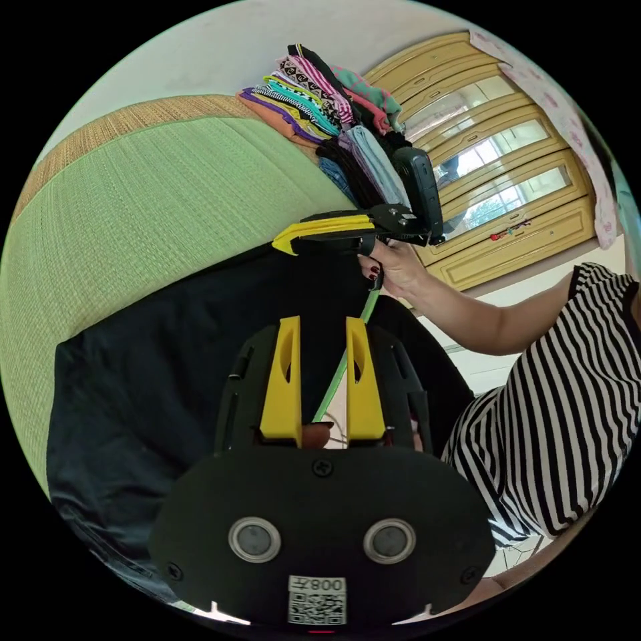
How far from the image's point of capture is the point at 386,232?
18.6 cm

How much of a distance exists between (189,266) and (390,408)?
0.283 meters

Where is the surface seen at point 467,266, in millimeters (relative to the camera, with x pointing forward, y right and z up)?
(1313, 1239, 531)

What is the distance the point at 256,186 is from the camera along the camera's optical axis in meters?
0.321

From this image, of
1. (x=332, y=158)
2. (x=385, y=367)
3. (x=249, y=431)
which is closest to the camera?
(x=249, y=431)

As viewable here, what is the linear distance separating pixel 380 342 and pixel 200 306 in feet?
0.725

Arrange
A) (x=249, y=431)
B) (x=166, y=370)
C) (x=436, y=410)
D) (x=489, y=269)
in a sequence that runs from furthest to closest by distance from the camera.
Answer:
(x=489, y=269)
(x=436, y=410)
(x=166, y=370)
(x=249, y=431)

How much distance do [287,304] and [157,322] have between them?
7.35 inches

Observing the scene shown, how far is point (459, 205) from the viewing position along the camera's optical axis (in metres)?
0.998

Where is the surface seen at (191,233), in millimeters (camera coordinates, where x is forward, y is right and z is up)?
(220, -203, 141)

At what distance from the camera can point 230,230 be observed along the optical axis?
26.4 centimetres

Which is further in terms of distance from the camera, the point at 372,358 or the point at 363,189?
the point at 363,189

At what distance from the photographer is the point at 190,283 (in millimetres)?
204

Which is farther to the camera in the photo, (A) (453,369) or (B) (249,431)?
(A) (453,369)

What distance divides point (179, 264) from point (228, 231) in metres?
0.099

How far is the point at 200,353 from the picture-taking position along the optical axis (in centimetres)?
19.7

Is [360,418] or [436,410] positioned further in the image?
[436,410]

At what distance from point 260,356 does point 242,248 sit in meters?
0.252

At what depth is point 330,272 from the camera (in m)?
0.370

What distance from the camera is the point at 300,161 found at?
454mm

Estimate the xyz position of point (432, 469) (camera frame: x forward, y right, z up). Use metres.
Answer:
(0.043, 0.034, -0.045)

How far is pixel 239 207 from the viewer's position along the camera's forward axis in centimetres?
28.5

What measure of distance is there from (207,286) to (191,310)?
40 millimetres
